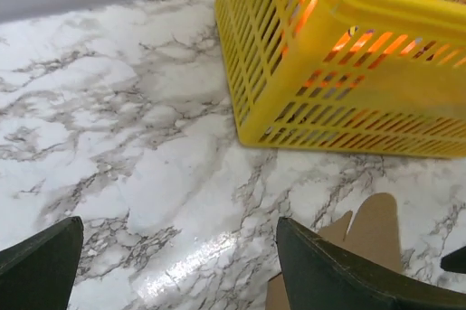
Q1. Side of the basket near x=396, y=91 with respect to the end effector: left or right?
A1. Right.

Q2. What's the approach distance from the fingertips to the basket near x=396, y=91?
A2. 21 cm.

